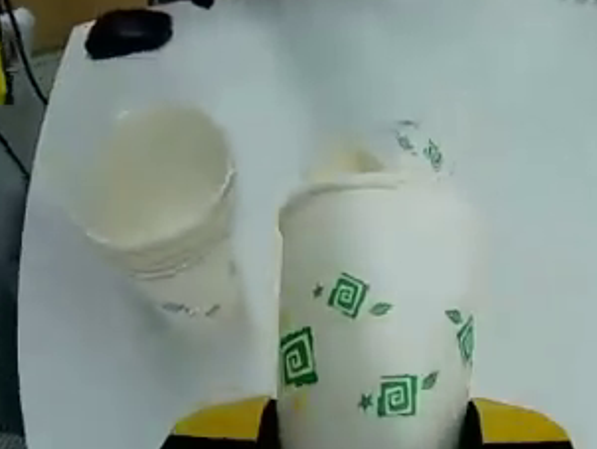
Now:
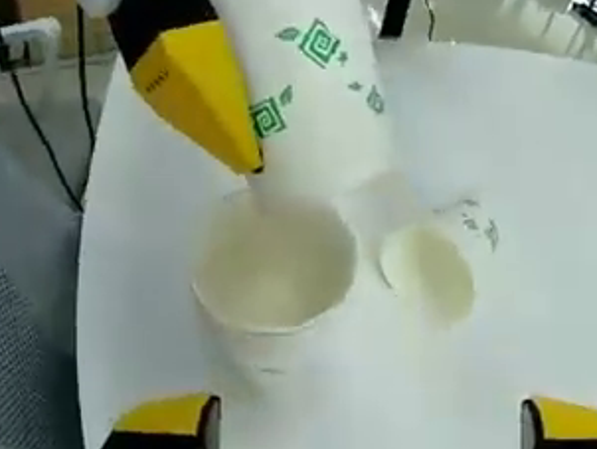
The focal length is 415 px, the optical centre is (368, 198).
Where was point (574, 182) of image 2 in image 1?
[544, 112]
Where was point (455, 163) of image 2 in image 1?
[406, 95]
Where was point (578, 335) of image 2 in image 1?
[548, 272]
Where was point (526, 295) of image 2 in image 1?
[485, 228]
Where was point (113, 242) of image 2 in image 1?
[53, 200]
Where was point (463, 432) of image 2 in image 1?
hidden
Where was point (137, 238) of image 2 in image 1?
[74, 193]
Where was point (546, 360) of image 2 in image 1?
[509, 301]
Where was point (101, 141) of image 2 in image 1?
[50, 109]
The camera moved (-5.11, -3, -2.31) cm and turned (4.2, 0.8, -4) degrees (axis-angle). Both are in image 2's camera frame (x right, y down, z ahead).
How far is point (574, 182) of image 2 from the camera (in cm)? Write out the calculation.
In image 1: (544, 112)
Lens distortion: too large to triangulate
Depth by eye: about 43.5 cm
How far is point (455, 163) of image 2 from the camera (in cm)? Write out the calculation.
In image 1: (406, 95)
Lens distortion: small
Without the rotation = (406, 95) rotated by (-4.2, -0.8, 4) degrees = (406, 129)
Disparity in x = 406 - 455 = -49 px
Pixels from centre = 406 - 368 = 38 px
Depth = (focal length * move right - pixels from centre * move ahead) / disparity = (415 * (-5.11) - 38 * (-2.31)) / (-49) = (-2120.65 - (-87.78)) / (-49) = -2032.87 / (-49) = 41.5 cm
